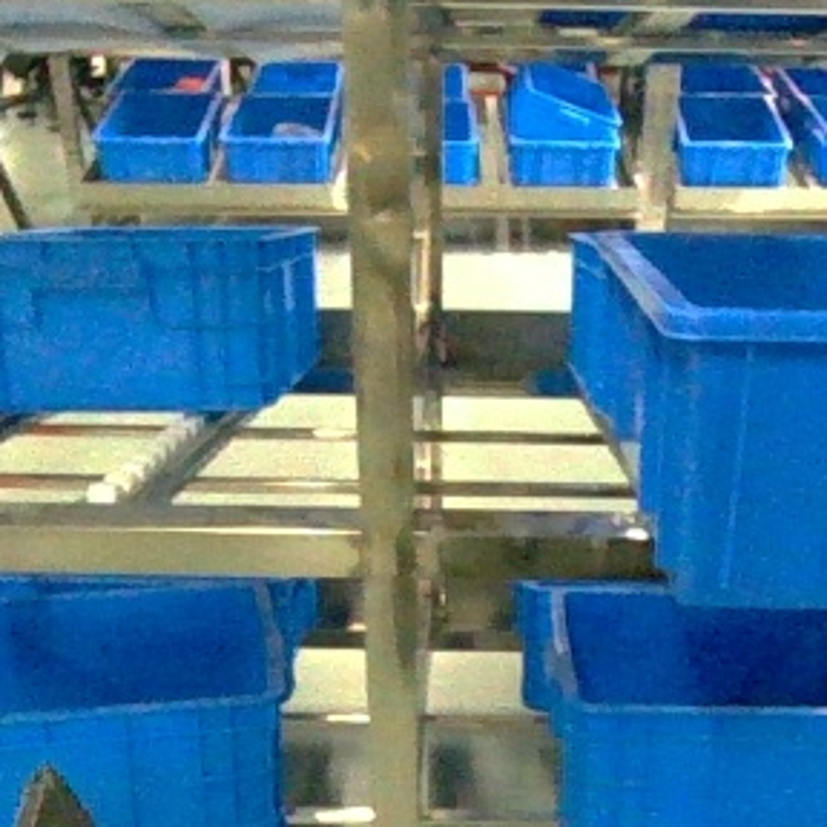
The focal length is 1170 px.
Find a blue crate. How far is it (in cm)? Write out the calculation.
Position in the image: (61, 317)
Edges: (122, 231), (125, 409)
Size in pixels = √((125 − 122)² + (409 − 231)²) = 178 px
Actual size ≈ 16.4 cm
Depth = focal length × actual size ÷ size in pixels = 1170 × 16.4 ÷ 178 = 107.8 cm
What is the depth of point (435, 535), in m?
0.81
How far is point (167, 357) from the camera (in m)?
1.09
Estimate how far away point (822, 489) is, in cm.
64.3
